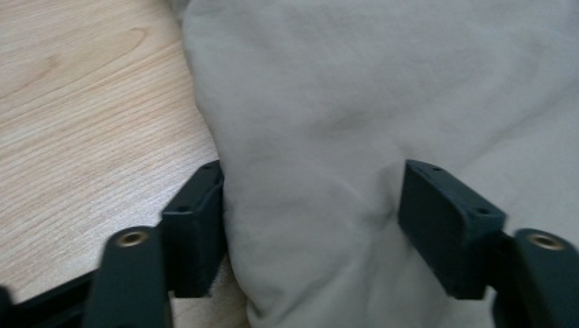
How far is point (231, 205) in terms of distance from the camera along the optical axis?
88mm

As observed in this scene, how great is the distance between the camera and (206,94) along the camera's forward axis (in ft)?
0.35

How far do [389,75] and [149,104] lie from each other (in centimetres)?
10.1

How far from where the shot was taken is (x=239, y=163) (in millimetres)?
93

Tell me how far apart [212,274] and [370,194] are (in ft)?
0.17

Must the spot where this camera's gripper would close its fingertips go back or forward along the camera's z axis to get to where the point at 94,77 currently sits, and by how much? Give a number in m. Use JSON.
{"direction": "forward", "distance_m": 0.019}

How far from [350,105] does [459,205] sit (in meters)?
0.05

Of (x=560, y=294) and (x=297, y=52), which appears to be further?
(x=297, y=52)

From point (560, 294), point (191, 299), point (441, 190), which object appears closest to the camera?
point (560, 294)

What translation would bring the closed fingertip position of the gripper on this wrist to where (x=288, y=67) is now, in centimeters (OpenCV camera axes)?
(-1.0, -4.6, 0.3)

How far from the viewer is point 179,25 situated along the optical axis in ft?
0.48

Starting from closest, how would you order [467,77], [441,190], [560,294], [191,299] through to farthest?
[560,294]
[441,190]
[191,299]
[467,77]

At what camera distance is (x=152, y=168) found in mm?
115

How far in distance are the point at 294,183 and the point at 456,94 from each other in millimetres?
76

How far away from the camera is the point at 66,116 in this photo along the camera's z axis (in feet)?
0.41

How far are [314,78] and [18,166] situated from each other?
0.392 feet

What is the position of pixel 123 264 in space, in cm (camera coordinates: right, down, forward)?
(-3.3, 2.0, 5.8)

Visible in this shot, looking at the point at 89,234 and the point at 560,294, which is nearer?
the point at 560,294

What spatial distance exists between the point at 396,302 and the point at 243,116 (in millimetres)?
73

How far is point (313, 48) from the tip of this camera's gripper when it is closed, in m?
0.06

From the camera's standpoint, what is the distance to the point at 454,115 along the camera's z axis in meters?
0.11

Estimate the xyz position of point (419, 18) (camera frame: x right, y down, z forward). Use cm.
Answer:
(6.1, -6.8, 13.7)

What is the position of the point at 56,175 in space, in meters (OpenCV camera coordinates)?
(-0.089, 0.004, 0.113)

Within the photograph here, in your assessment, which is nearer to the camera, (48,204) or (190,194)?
(190,194)

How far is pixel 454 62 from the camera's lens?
12.3 cm

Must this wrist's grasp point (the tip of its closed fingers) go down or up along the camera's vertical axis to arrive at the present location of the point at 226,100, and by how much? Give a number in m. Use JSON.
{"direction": "up", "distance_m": 0.030}

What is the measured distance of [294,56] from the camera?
0.12 meters
